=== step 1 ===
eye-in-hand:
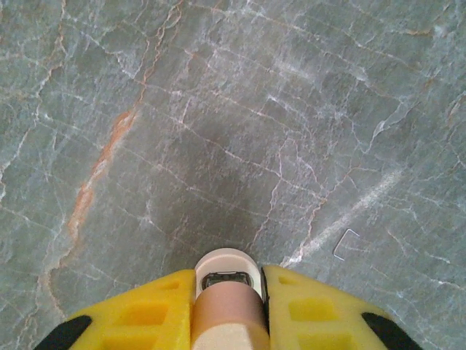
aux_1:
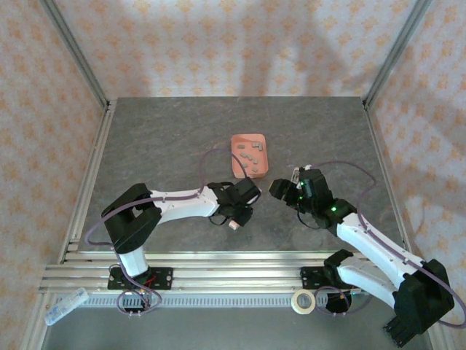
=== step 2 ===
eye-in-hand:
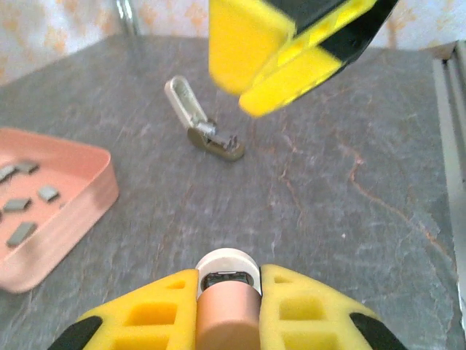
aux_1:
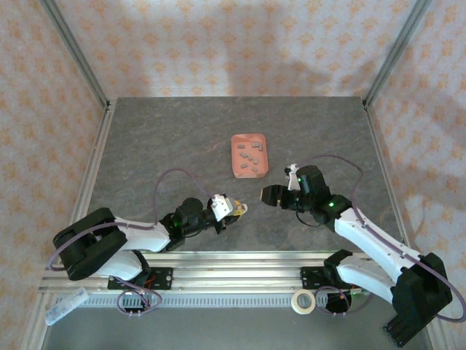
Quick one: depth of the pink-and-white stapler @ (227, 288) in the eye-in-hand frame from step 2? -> around 8.0 cm
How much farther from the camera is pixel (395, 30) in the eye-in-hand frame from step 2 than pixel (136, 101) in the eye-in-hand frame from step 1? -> 41.9 cm
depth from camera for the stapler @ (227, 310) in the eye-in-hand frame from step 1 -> around 7.4 cm
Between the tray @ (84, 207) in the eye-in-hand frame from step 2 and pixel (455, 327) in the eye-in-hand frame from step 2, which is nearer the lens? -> pixel (455, 327) in the eye-in-hand frame from step 2
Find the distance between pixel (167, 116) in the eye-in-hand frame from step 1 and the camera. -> around 10.9 cm
